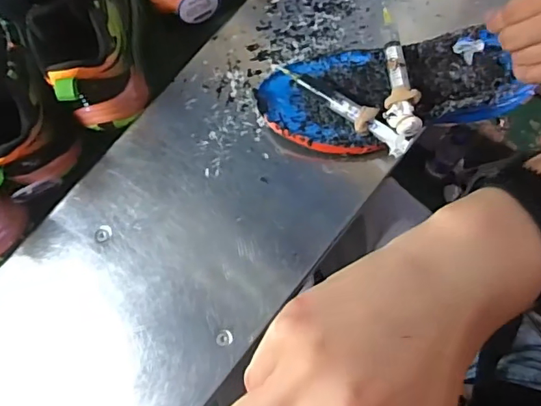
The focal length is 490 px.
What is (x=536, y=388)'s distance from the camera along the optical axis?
444 mm

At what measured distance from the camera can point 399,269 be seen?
0.188m

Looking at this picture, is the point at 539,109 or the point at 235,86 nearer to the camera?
the point at 235,86

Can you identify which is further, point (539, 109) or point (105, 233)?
point (539, 109)

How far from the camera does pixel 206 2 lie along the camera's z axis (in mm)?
538

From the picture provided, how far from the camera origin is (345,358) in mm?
164

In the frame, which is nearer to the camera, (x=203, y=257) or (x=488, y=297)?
(x=488, y=297)

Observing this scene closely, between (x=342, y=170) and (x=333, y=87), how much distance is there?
81 mm

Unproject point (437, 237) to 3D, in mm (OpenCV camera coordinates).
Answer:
(69, 14, 195)

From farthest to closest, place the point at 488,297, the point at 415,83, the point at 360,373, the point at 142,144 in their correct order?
the point at 142,144
the point at 415,83
the point at 488,297
the point at 360,373

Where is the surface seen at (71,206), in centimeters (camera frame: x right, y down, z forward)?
(-19.1, 0.3, 49.8)

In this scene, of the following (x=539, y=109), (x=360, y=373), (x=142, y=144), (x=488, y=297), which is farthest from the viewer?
(x=539, y=109)

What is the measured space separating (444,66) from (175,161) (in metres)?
0.277

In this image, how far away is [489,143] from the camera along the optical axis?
1204 millimetres

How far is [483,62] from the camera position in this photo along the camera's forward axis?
0.451 m

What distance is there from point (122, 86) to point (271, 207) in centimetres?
19.0

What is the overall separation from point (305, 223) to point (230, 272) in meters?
0.084

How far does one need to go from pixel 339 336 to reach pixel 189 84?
0.400 metres

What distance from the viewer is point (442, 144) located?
1057 mm

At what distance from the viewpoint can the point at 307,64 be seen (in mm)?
481

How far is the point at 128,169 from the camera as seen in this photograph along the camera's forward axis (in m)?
0.500

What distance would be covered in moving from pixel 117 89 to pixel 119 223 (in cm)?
13.1

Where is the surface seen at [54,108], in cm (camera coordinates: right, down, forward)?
(-20.8, -9.2, 49.7)
